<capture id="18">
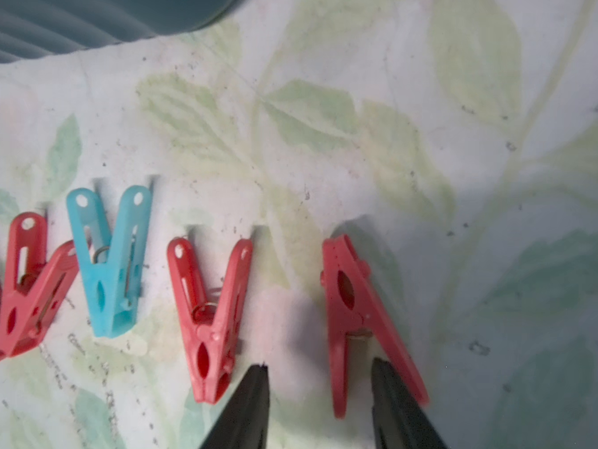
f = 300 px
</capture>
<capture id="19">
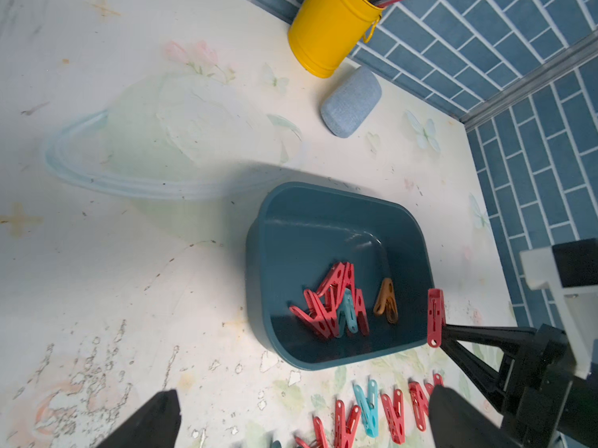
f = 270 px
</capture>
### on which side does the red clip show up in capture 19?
Right

